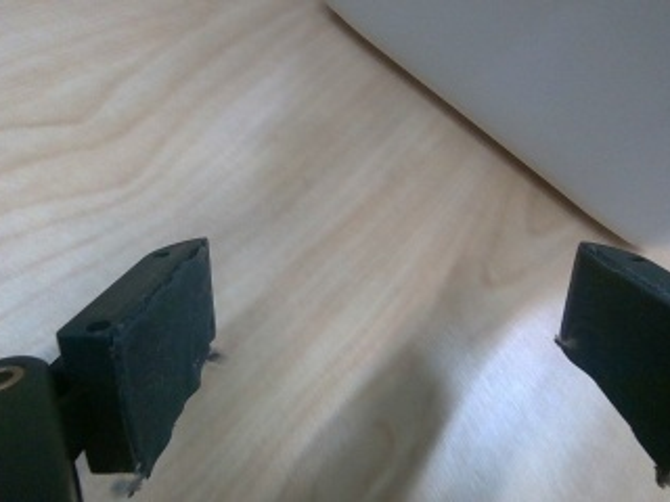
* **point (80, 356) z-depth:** 6.4cm
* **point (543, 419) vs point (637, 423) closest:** point (637, 423)
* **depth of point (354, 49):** 17.3cm
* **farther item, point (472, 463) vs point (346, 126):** point (346, 126)
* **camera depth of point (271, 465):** 10.3cm
